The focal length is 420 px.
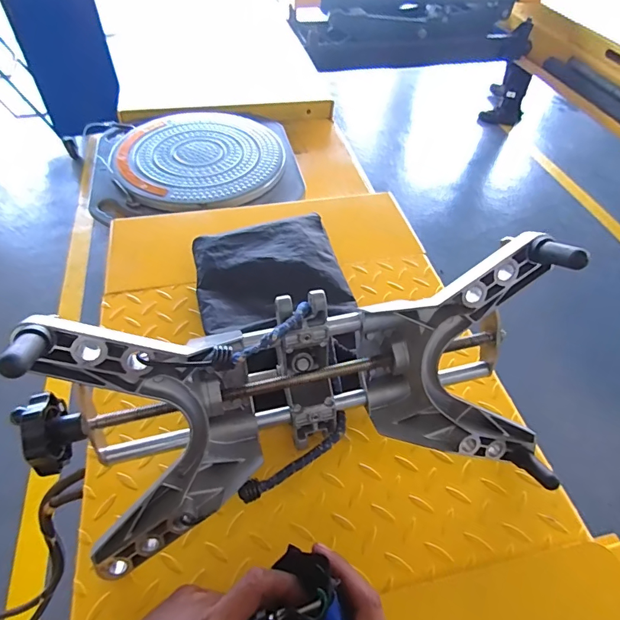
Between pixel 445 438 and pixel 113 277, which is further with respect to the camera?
pixel 113 277

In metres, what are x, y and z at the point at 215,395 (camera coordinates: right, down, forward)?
(-0.091, 0.082, 0.404)

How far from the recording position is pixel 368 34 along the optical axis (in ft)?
5.546

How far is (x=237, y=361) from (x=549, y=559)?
36.0 cm

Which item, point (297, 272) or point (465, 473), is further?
point (297, 272)

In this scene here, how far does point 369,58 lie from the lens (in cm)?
180.1

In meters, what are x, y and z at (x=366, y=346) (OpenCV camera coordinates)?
(0.062, 0.041, 0.467)

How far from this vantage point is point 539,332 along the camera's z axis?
2.443 m

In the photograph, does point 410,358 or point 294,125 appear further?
point 294,125

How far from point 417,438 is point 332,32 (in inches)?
67.76

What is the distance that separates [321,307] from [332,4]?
1.620 m

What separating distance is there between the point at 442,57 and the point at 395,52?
0.683 ft

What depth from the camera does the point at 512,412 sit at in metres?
0.515

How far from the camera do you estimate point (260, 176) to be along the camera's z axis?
0.821 metres

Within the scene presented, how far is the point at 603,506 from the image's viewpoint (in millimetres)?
1631

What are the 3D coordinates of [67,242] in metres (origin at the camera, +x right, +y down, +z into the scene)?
(-1.400, -0.388, 2.429)

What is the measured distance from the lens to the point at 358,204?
0.773m

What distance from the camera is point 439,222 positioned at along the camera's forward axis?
2.644m

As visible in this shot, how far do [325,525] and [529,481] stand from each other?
228mm

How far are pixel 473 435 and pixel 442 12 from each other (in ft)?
5.924

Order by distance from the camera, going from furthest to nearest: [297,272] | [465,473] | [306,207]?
1. [306,207]
2. [297,272]
3. [465,473]

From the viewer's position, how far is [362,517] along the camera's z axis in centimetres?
42.7

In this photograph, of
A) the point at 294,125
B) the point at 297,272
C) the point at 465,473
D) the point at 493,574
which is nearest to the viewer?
the point at 493,574
